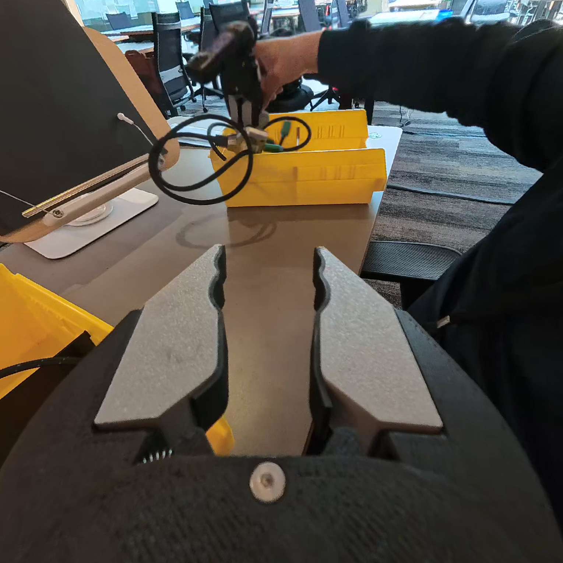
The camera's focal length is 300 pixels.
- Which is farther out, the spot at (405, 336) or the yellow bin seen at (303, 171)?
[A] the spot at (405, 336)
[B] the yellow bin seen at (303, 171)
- B
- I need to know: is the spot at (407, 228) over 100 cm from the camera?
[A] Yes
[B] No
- A
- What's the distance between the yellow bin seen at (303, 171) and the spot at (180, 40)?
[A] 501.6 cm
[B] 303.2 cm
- B
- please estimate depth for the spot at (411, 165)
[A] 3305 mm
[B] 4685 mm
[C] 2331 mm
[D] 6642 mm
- C
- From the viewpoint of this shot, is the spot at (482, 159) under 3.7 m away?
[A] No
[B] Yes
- B
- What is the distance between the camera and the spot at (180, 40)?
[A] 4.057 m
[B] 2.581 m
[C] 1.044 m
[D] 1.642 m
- B
